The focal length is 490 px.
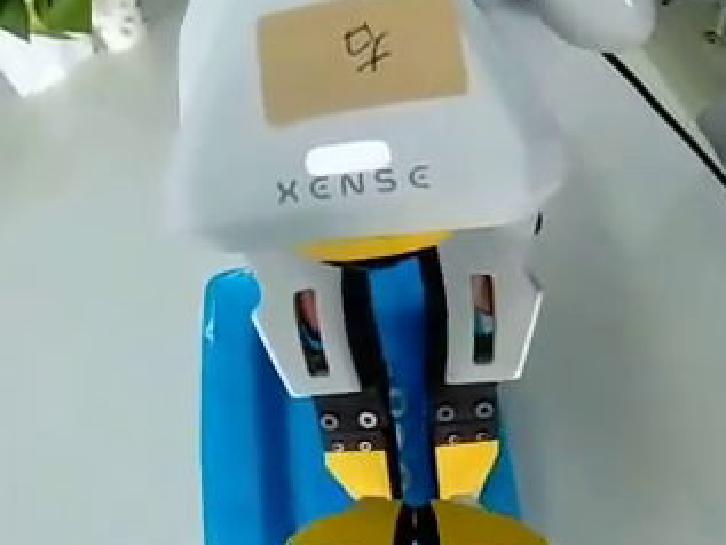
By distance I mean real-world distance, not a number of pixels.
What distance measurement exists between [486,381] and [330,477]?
112 millimetres

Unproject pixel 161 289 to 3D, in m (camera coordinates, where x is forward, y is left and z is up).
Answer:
(0.283, 0.125, -0.010)

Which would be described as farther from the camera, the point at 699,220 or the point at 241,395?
the point at 699,220

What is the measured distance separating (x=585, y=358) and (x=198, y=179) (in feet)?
0.739

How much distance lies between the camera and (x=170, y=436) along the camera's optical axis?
0.235m

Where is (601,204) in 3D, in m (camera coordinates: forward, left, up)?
(0.279, -0.150, 0.044)

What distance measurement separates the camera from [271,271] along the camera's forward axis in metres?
0.137

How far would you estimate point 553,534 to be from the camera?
0.619ft

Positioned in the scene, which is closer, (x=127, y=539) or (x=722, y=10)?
(x=127, y=539)

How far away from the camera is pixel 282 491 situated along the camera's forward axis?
8.36 inches

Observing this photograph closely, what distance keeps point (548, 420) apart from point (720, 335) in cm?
12.2

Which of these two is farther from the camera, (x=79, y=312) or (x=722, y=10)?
(x=722, y=10)

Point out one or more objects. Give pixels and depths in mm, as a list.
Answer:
- tan label (363, 53): 54 mm

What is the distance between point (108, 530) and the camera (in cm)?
21.0

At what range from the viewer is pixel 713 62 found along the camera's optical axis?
143.6 cm

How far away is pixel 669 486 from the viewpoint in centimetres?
18.9

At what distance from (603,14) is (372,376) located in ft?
0.386

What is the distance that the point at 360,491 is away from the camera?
6.00 inches
